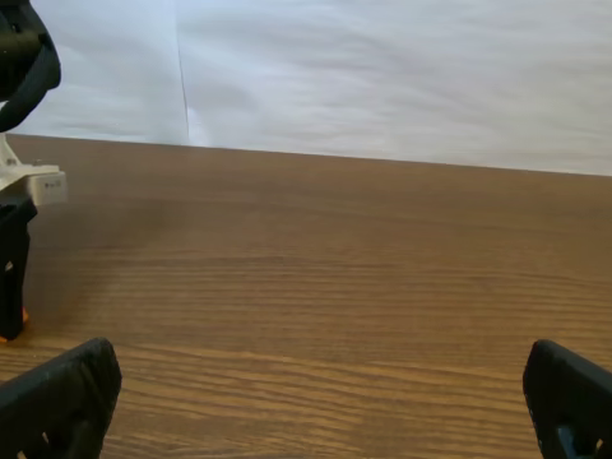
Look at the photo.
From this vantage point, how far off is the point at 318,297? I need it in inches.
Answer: about 14.7in
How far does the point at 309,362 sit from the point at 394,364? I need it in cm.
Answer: about 6.5cm
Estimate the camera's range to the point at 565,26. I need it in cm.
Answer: about 51.2cm
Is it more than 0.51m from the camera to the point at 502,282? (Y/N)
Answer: N
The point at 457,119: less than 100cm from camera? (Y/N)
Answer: Y
